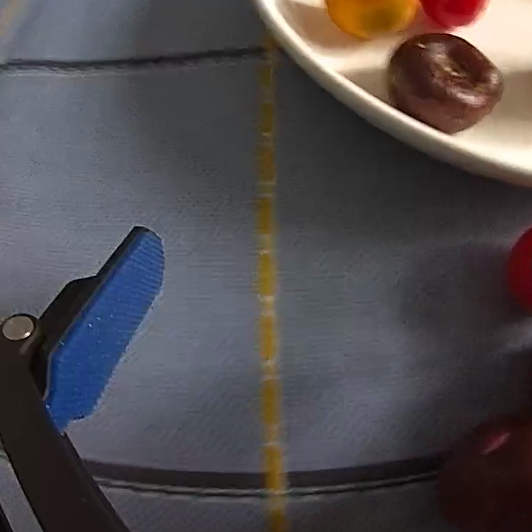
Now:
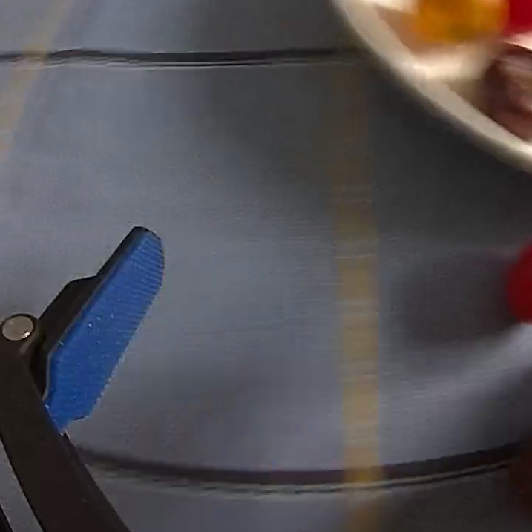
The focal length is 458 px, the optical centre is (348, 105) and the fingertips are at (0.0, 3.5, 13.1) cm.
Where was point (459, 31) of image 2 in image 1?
[375, 21]
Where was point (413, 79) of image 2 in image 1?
[326, 72]
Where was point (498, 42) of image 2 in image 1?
[419, 31]
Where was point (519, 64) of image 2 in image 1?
[431, 49]
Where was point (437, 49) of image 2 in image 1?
[358, 42]
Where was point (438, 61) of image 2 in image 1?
[357, 53]
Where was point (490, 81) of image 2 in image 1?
[401, 68]
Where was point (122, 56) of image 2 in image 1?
[62, 64]
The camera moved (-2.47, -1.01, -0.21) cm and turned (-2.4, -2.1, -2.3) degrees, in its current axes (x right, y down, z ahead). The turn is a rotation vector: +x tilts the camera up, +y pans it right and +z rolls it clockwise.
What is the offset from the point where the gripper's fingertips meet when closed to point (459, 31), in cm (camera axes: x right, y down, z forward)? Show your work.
Match in image 1: (375, 21)
Lens distortion: small
With the camera's turn undone = (375, 21) rotated by (2.4, 2.1, 2.3) degrees = (396, 2)
Shift in x = 396 − 459 = -63 px
Pixels from centre = 396 − 348 = 48 px
Depth = (focal length × move right − pixels from centre × move ahead) ÷ shift = (458 × (-2.47) − 48 × (-0.21)) ÷ (-63) = (-1131.26 − (-10.08)) ÷ (-63) = -1121.18 ÷ (-63) = 17.8 cm
Right of the camera ≈ 4.5 cm
Down from the camera ≈ -3.0 cm
From the fingertips = (right, down, depth) − fingertips = (4.5, -3.0, 17.8) − (0.0, 3.5, 13.1) = (4.5, -6.5, 4.7) cm
Would the fingertips close on that exact spot? no
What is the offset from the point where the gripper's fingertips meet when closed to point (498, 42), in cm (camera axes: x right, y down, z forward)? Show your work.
Match in image 1: (419, 31)
Lens distortion: too large to triangulate
Estimated depth ≈ 19.9 cm
Right of the camera ≈ 6.9 cm
Down from the camera ≈ -2.9 cm
From the fingertips = (right, down, depth) − fingertips = (6.9, -2.9, 19.9) − (0.0, 3.5, 13.1) = (6.9, -6.4, 6.8) cm
Would the fingertips close on that exact spot? no
